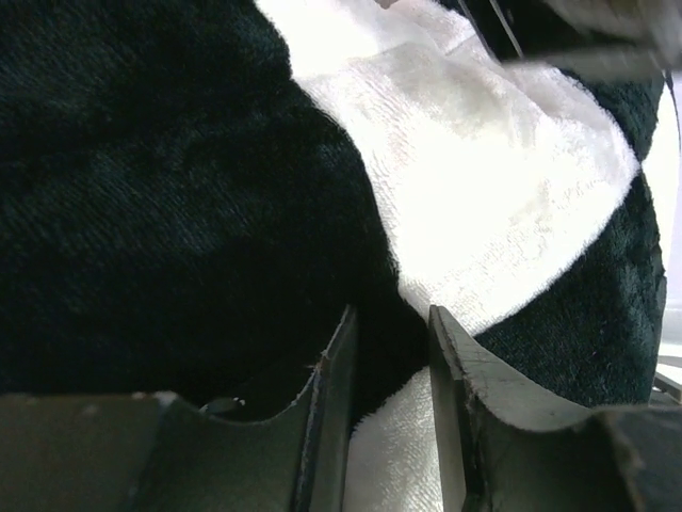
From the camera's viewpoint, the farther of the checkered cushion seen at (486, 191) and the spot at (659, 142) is the spot at (659, 142).
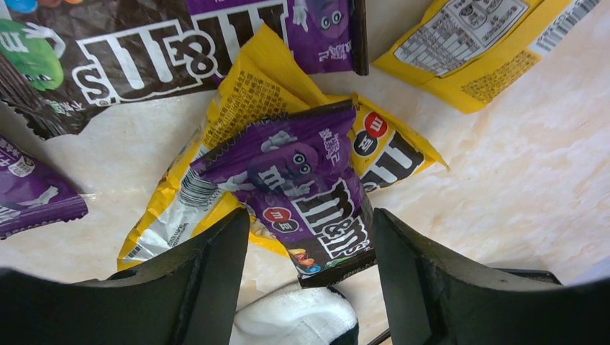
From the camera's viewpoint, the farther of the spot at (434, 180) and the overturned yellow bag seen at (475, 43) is the spot at (434, 180).
